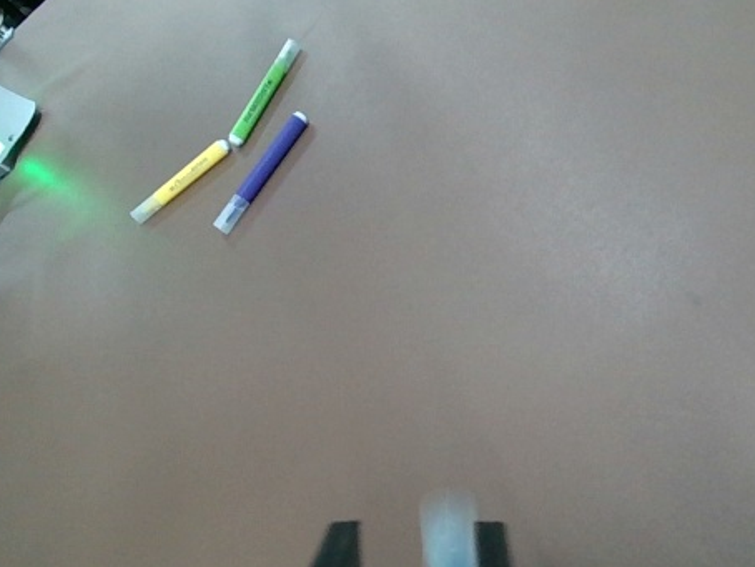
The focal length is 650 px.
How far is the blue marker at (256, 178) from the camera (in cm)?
59.6
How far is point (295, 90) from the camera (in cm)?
65.1
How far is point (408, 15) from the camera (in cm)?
60.6
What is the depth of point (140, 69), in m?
0.927
